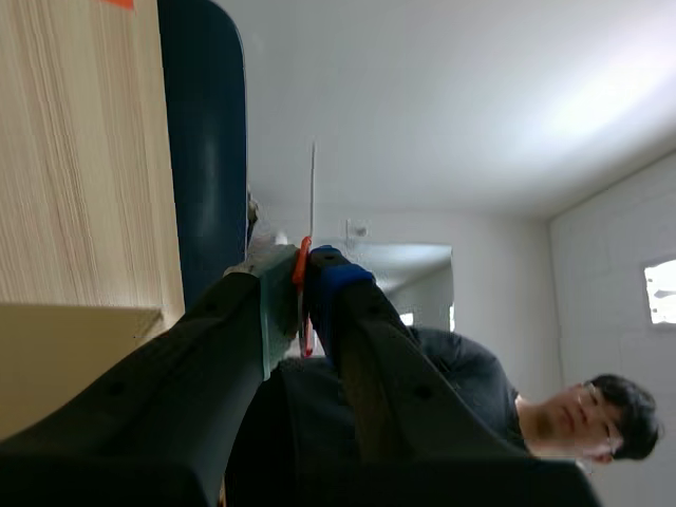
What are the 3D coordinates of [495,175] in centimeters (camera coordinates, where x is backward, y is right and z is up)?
(-218.1, 80.0, 39.7)

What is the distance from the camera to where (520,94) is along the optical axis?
1.522 metres

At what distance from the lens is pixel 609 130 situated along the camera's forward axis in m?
1.710

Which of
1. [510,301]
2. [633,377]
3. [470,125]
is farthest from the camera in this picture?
[510,301]

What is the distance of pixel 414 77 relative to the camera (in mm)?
1467

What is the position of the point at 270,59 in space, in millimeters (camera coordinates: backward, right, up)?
(-1405, -252, 654)

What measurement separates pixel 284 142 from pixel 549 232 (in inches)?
73.59

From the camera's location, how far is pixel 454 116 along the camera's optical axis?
169.0cm

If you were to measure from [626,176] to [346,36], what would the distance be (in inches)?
65.60

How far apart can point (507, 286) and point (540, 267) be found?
256mm

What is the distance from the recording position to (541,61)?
1.352m

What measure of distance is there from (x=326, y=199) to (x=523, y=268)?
135.7 centimetres

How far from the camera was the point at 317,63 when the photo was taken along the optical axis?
142.2cm

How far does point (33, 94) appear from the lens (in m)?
0.256

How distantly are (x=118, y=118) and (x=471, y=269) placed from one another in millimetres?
2563

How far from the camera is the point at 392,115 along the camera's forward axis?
5.591 feet

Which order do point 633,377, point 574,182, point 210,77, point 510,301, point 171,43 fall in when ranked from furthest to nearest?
1. point 510,301
2. point 574,182
3. point 633,377
4. point 210,77
5. point 171,43

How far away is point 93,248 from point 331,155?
1.797 meters

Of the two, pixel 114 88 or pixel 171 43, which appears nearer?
pixel 114 88

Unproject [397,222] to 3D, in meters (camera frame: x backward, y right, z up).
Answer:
(-2.764, 0.354, 0.190)

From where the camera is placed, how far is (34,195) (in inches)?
10.27

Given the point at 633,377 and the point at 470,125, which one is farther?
the point at 633,377

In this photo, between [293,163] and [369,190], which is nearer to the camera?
[293,163]
